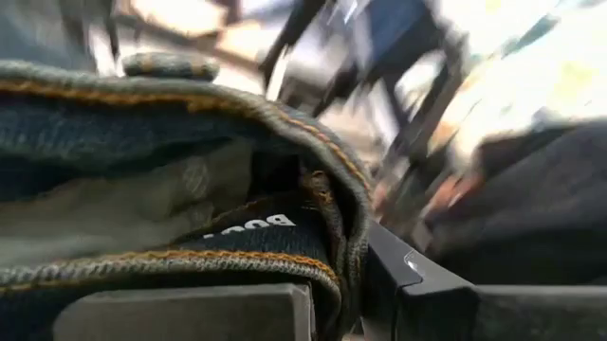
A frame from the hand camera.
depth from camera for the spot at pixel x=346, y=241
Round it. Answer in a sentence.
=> The camera is separated from the spot at pixel x=346, y=241 by 8 cm.
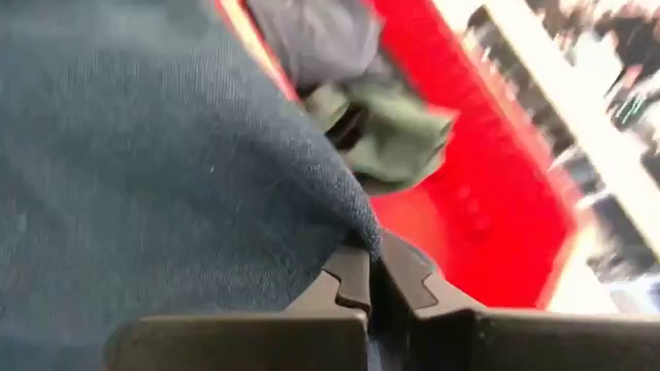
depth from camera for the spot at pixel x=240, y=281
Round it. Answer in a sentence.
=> The camera is separated from the spot at pixel x=240, y=281 by 12 cm.
